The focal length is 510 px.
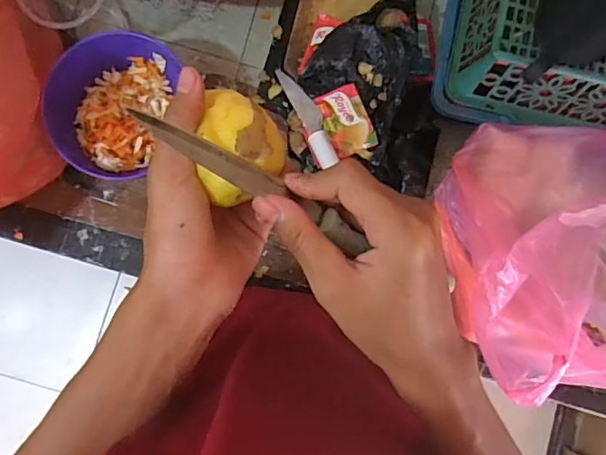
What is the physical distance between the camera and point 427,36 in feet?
2.077

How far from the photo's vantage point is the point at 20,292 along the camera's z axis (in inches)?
56.53

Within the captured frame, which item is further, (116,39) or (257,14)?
(257,14)

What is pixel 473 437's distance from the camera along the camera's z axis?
286 millimetres

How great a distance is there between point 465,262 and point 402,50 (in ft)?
0.843

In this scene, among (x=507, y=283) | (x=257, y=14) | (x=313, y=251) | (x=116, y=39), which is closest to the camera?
(x=313, y=251)

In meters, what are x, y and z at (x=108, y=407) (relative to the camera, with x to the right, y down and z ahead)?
(-0.106, 0.098, 0.277)

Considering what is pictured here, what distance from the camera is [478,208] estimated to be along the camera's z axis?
1.736ft

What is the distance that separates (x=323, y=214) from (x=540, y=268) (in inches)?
9.46

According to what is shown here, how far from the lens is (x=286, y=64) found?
617mm

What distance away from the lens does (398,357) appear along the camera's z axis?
26.7 cm

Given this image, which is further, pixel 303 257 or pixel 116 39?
pixel 116 39

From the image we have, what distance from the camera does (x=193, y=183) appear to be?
0.916ft

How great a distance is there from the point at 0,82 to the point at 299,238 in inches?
13.52

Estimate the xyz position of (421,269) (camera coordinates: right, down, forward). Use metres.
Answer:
(0.060, 0.021, 0.259)

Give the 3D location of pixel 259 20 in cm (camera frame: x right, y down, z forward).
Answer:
(-5.4, -25.8, 63.5)

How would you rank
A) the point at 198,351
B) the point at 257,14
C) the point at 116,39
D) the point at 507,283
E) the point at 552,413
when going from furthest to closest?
the point at 552,413, the point at 257,14, the point at 116,39, the point at 507,283, the point at 198,351

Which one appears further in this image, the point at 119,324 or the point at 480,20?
the point at 480,20

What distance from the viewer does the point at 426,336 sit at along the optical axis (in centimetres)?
27.1

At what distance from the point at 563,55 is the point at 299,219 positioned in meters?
0.325

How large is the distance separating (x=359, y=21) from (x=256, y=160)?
15.24 inches

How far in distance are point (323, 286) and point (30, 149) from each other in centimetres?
39.8

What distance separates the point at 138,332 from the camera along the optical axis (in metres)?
0.274
